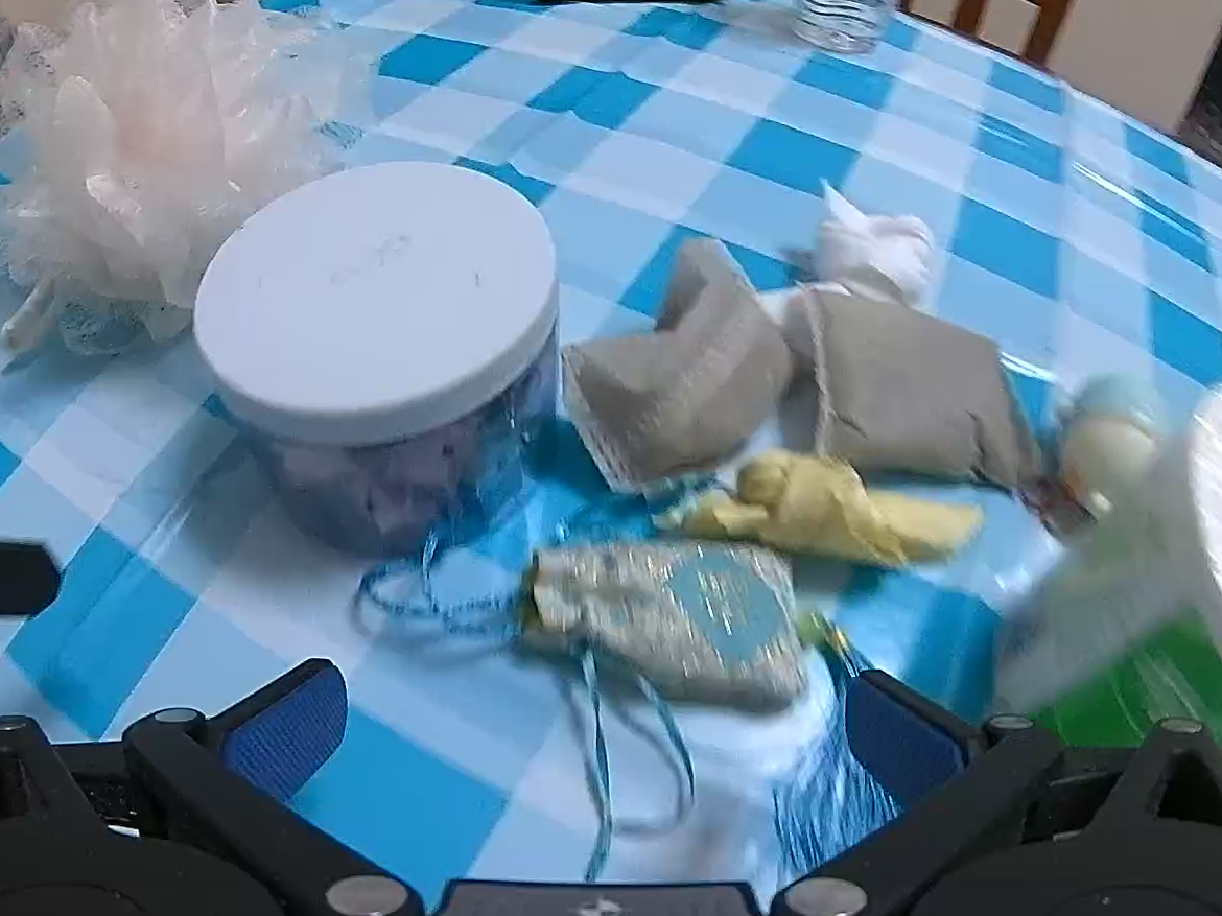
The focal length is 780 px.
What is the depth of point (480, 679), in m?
0.197
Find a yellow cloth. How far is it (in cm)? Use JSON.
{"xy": [836, 509], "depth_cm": 19.9}
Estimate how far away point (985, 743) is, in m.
0.096
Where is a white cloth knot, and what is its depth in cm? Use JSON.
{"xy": [871, 244], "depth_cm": 25.3}
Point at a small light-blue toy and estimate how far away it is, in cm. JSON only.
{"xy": [1109, 426], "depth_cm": 20.9}
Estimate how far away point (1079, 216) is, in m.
0.334
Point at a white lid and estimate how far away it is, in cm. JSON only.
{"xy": [375, 318], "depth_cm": 17.4}
